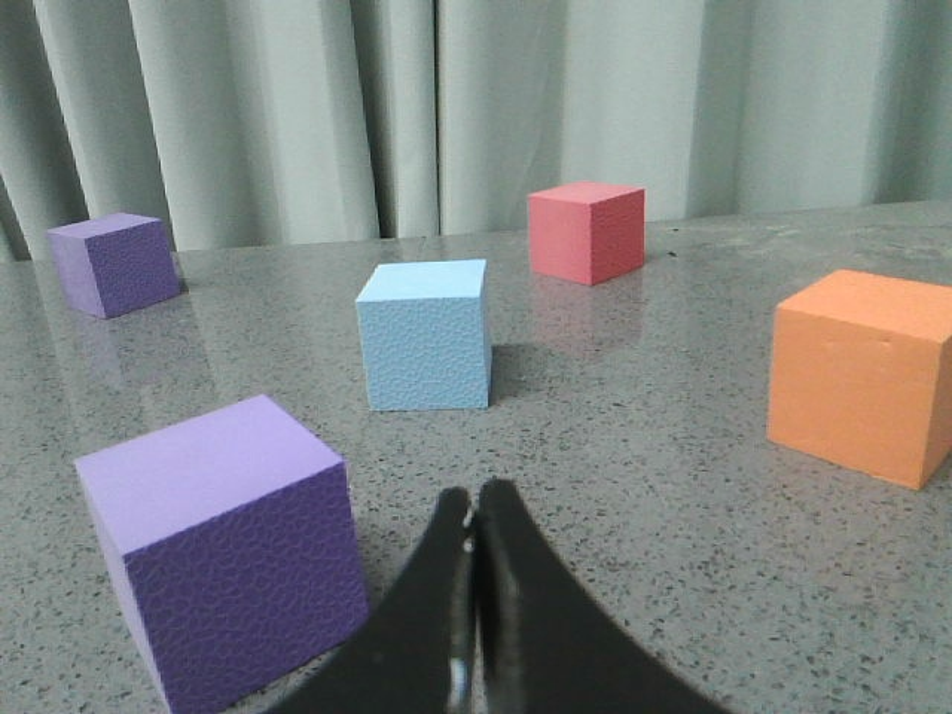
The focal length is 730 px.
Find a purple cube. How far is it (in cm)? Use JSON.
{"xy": [225, 552], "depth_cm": 19.7}
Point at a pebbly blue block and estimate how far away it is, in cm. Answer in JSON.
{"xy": [427, 335], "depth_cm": 35.2}
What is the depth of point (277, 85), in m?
0.662
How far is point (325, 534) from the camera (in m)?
0.215
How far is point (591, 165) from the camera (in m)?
0.704
